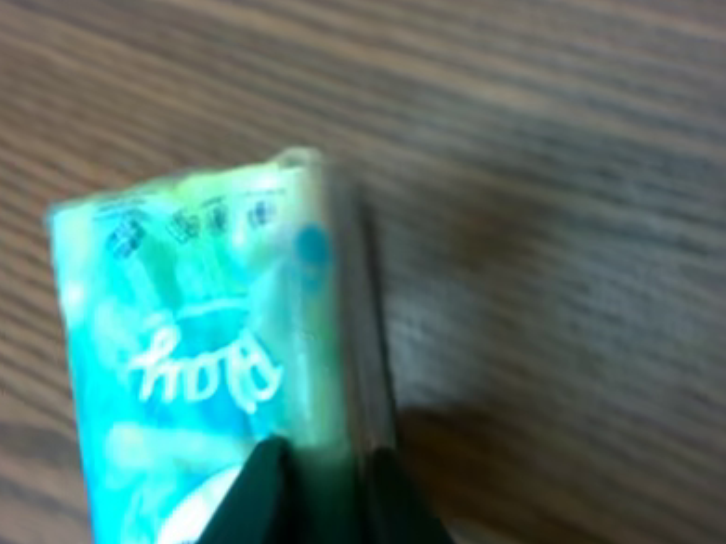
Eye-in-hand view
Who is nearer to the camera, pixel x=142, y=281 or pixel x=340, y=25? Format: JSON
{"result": "pixel x=142, y=281"}
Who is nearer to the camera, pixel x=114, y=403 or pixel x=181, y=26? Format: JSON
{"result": "pixel x=114, y=403"}
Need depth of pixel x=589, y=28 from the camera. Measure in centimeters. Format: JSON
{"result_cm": 10.8}
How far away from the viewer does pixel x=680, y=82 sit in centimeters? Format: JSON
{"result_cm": 10.5}
